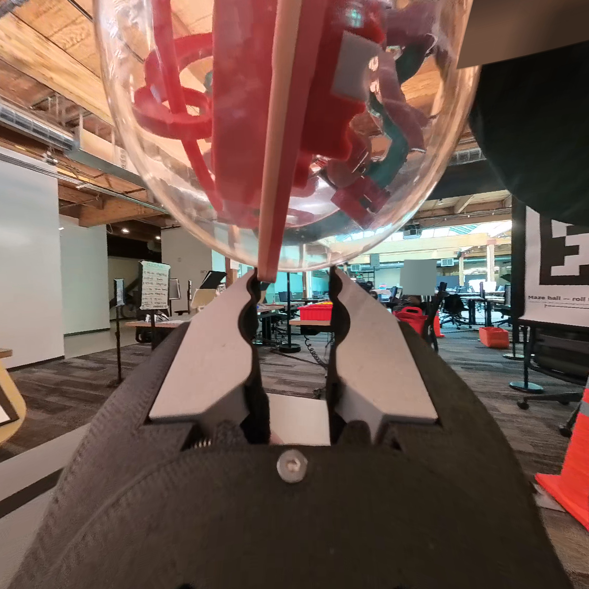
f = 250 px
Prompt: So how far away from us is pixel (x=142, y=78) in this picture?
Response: approx. 6.9 centimeters

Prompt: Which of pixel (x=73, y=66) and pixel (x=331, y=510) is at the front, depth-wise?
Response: pixel (x=331, y=510)

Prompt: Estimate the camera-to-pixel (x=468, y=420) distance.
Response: approx. 6.1 centimeters

